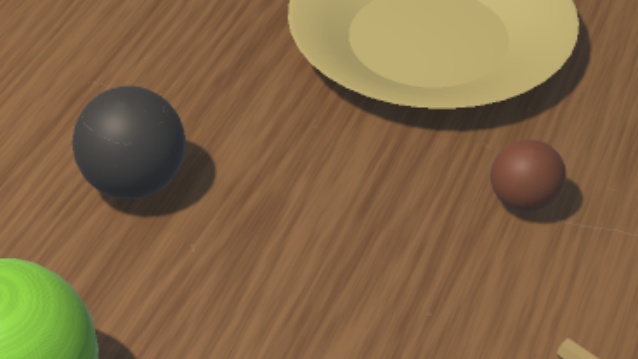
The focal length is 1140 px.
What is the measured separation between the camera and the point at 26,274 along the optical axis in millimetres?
451

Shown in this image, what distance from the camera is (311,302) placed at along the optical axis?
21.00 inches

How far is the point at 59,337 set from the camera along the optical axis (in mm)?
439

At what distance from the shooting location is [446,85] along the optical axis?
63.7cm

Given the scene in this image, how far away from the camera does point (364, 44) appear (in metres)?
0.662

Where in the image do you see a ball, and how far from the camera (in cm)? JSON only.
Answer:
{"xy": [129, 143], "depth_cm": 53.7}

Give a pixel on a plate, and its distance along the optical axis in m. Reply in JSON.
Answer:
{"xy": [432, 19], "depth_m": 0.678}
